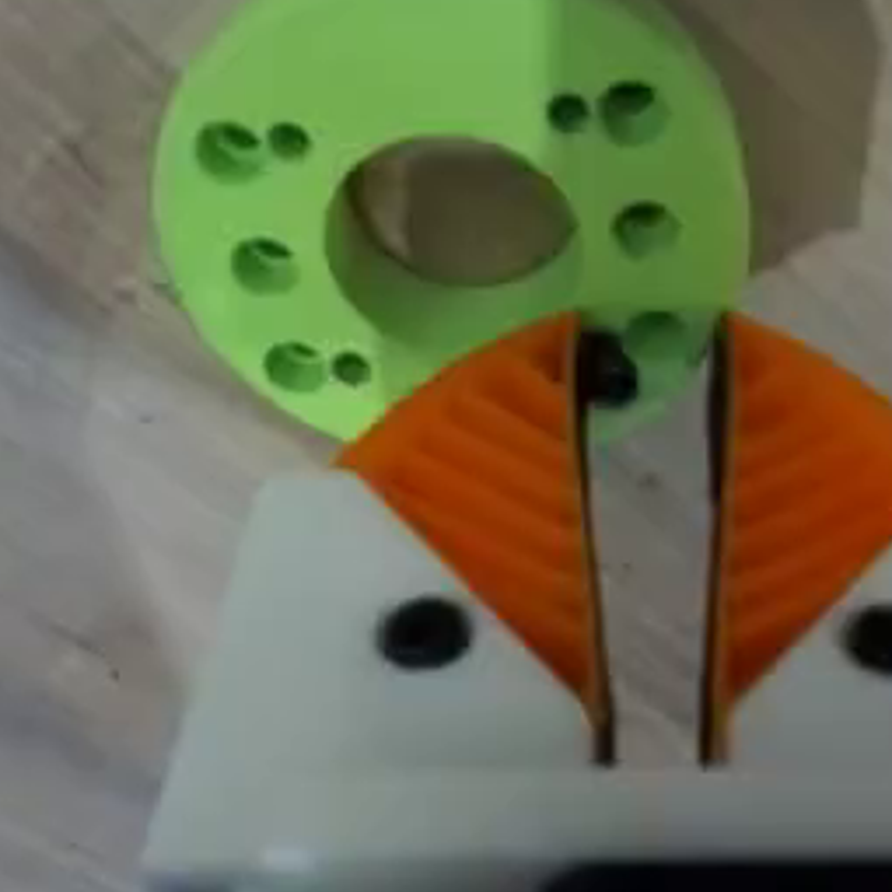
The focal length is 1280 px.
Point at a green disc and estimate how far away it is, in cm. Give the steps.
Location: (442, 29)
Opposite edges: (155, 181), (742, 173)
Span in the image = √((742 − 155)² + (181 − 173)²) = 587 px
Actual span ≈ 8.5 cm
Depth = focal length × actual span / span in the image = 1280 × 8.5 / 587 = 18.5 cm
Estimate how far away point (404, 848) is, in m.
0.108
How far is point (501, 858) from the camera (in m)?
0.107
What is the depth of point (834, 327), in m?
0.225
